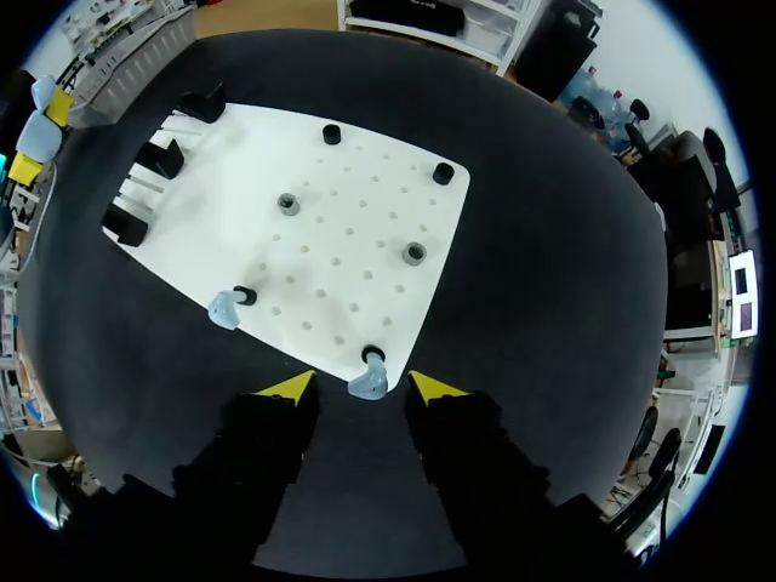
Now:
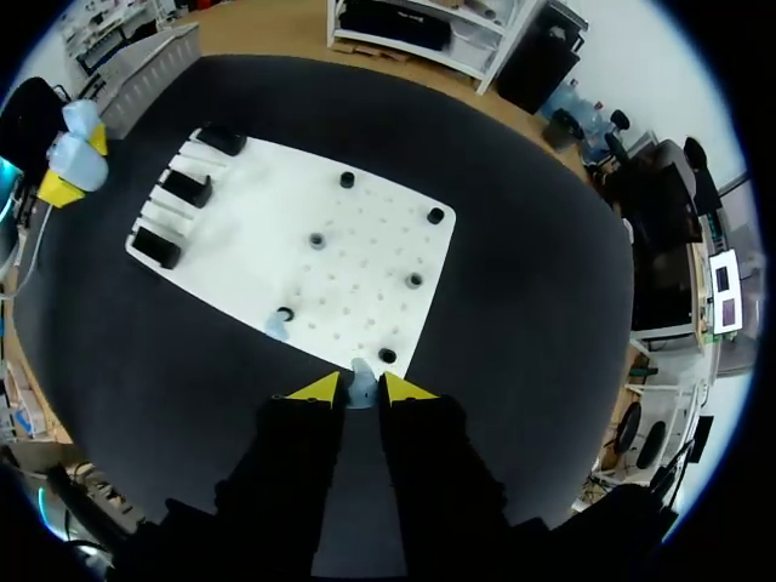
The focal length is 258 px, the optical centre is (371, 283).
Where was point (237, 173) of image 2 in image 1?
[211, 140]
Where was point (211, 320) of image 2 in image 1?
[172, 303]
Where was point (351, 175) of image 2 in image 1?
[336, 128]
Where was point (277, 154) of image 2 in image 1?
[255, 115]
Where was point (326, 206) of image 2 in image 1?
[305, 166]
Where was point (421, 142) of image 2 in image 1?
[425, 98]
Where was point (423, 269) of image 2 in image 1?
[427, 239]
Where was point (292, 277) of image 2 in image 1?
[257, 249]
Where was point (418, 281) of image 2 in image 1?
[420, 255]
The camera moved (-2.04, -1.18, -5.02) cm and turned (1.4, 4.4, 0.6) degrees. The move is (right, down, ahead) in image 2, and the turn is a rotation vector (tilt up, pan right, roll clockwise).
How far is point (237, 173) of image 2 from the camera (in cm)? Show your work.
Match in image 1: (211, 140)
Lens distortion: too large to triangulate
Depth by eye ≈ 20.1 cm
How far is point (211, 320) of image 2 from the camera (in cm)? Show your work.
Match in image 1: (172, 303)
Lens distortion: too large to triangulate
Depth by eye ≈ 18.2 cm
